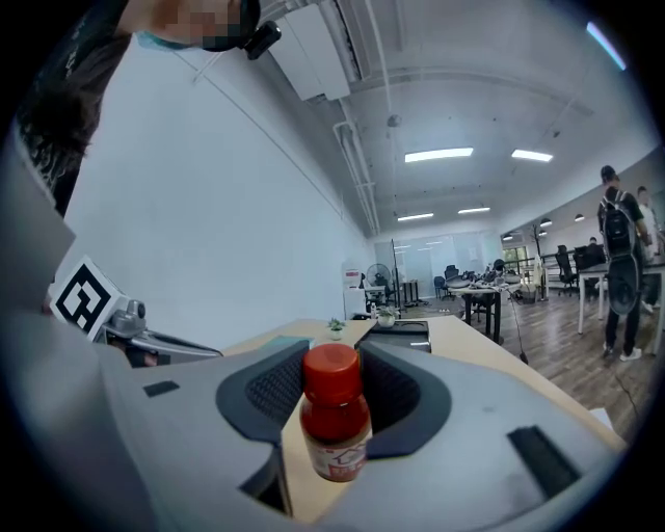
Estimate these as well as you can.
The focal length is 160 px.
**Question:** Pixel x=324, y=166 is how far from the camera?
**Answer:** 2.37 metres or so.

**Question:** What's the distance to pixel x=388, y=269 from the camera position?
**Answer:** It's about 4.90 metres away.

**Question:** For this image, determine the depth of pixel x=372, y=133.
**Answer:** 2.44 metres.

**Question:** Estimate depth: pixel x=272, y=145.
**Answer:** Somewhere near 1.09 metres.

